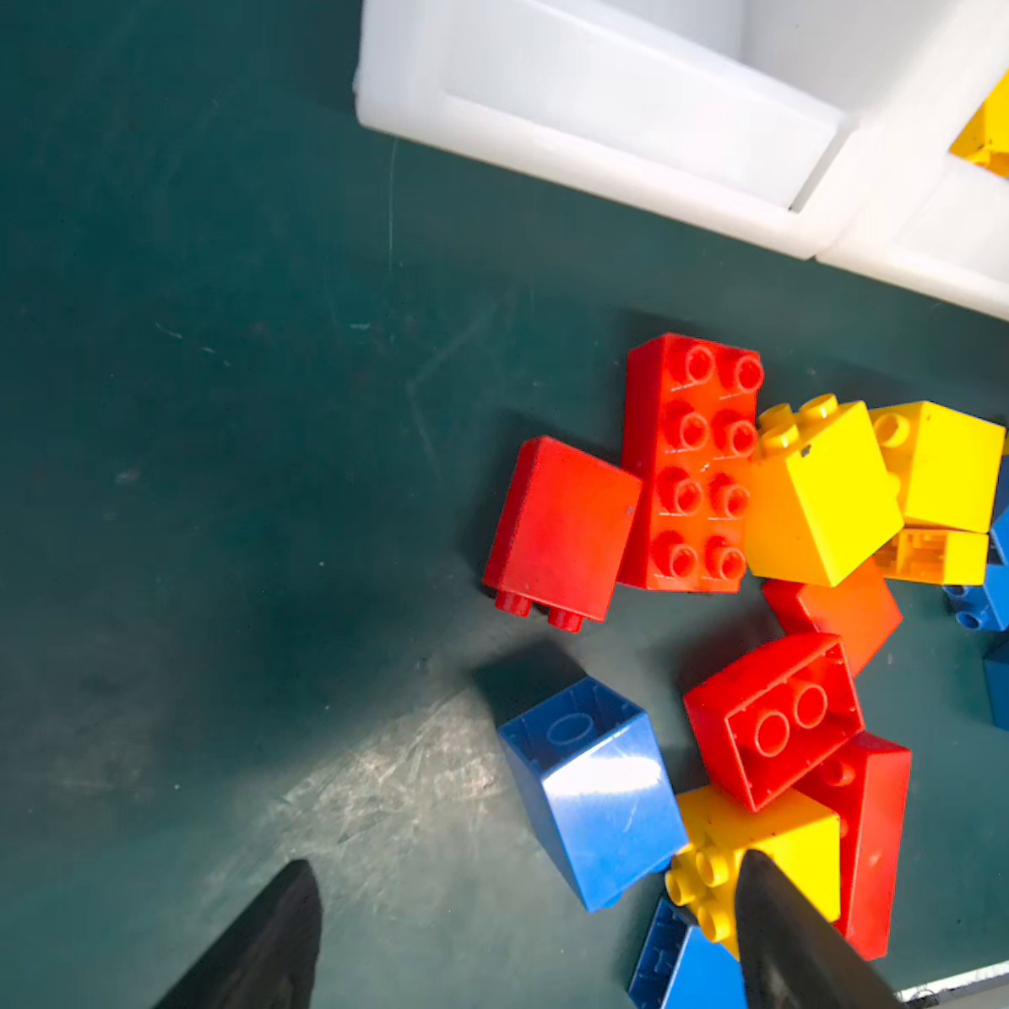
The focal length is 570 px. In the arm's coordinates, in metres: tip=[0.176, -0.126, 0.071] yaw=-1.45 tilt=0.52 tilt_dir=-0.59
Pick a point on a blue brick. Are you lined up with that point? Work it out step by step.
Blue brick: pixel (688, 972)
Going straight down, the gripper lands at: (434, 722)
Error right in the image ≈ 0.074 m
Error up in the image ≈ -0.078 m
Image right, in the arm's axes = (cos(yaw), sin(yaw)) = (cos(-1.45), sin(-1.45)) = (0.121, -0.993)
Image up, in the arm's axes = (-sin(yaw), cos(yaw)) = (0.993, 0.121)
Move = error right × image right + error up × image up = 0.074 × (0.121, -0.993) + (-0.078) × (0.993, 0.121) = (-0.068, -0.083) m
Goal = tip + move = (0.176, -0.126) + (-0.068, -0.083) = (0.108, -0.209) m
Distance to move = √((-0.068)² + (-0.083)²) = 0.107 m
Lined up (within 0.02 m)? 0.107 ≥ 0.02, so no
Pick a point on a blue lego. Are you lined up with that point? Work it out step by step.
Blue lego: pixel (581, 746)
Going straight down, the gripper lands at: (434, 722)
Error right in the image ≈ 0.029 m
Error up in the image ≈ 0.000 m
Image right, in the arm's axes = (cos(yaw), sin(yaw)) = (cos(-1.45), sin(-1.45)) = (0.121, -0.993)
Image up, in the arm's axes = (-sin(yaw), cos(yaw)) = (0.993, 0.121)
Move = error right × image right + error up × image up = 0.029 × (0.121, -0.993) + 0.000 × (0.993, 0.121) = (0.004, -0.029) m
Goal = tip + move = (0.176, -0.126) + (0.004, -0.029) = (0.180, -0.155) m
Distance to move = √(0.004² + (-0.029)²) = 0.029 m
Lined up (within 0.02 m)? 0.029 ≥ 0.02, so no
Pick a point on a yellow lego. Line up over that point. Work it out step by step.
Yellow lego: pixel (823, 514)
Going straight down, the gripper lands at: (434, 722)
Error right in the image ≈ 0.103 m
Error up in the image ≈ 0.052 m
Image right, in the arm's axes = (cos(yaw), sin(yaw)) = (cos(-1.45), sin(-1.45)) = (0.121, -0.993)
Image up, in the arm's axes = (-sin(yaw), cos(yaw)) = (0.993, 0.121)
Move = error right × image right + error up × image up = 0.103 × (0.121, -0.993) + 0.052 × (0.993, 0.121) = (0.064, -0.096) m
Goal = tip + move = (0.176, -0.126) + (0.064, -0.096) = (0.240, -0.222) m
Distance to move = √(0.064² + (-0.096)²) = 0.115 m
Already lined up (within 0.02 m)? 0.115 ≥ 0.02, so no
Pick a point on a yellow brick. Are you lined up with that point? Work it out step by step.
Yellow brick: pixel (941, 447)
Going straight down, the gripper lands at: (434, 722)
Error right in the image ≈ 0.148 m
Error up in the image ≈ 0.070 m
Image right, in the arm's axes = (cos(yaw), sin(yaw)) = (cos(-1.45), sin(-1.45)) = (0.121, -0.993)
Image up, in the arm's axes = (-sin(yaw), cos(yaw)) = (0.993, 0.121)
Move = error right × image right + error up × image up = 0.148 × (0.121, -0.993) + 0.070 × (0.993, 0.121) = (0.087, -0.138) m
Goal = tip + move = (0.176, -0.126) + (0.087, -0.138) = (0.263, -0.264) m
Distance to move = √(0.087² + (-0.138)²) = 0.163 m
Lined up (within 0.02 m)? 0.163 ≥ 0.02, so no
